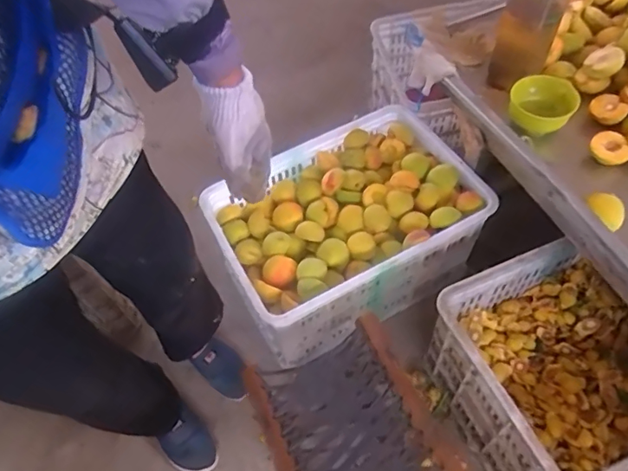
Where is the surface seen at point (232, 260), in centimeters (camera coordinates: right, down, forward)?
(-15.8, 4.7, 93.4)

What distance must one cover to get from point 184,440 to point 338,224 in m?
0.53

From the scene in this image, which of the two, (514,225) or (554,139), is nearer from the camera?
(554,139)

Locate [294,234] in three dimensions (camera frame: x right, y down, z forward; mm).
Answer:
(-41, -3, 1017)

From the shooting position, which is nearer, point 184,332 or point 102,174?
point 102,174

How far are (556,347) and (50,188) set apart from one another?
2.991 feet

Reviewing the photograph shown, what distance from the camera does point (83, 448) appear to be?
0.99 metres

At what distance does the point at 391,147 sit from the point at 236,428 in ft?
2.29

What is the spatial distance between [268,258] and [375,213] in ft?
0.79

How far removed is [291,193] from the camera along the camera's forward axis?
108.4cm

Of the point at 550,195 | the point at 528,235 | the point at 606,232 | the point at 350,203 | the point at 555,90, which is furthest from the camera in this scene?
the point at 528,235

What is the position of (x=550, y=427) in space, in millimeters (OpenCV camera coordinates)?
(422, 343, 893)

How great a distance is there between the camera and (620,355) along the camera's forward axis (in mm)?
930

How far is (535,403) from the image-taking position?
2.990 feet

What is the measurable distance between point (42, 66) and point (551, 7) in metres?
0.84

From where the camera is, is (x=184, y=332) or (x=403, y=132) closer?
(x=184, y=332)

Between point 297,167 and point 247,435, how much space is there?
1.927 ft

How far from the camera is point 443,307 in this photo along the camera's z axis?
84.9 centimetres

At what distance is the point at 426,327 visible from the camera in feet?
3.57

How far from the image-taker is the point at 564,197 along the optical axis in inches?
30.85

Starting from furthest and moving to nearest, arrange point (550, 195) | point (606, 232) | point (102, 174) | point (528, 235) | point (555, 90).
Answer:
1. point (528, 235)
2. point (555, 90)
3. point (550, 195)
4. point (606, 232)
5. point (102, 174)

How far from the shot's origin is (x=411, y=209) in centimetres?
101.4

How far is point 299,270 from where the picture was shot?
0.95 m
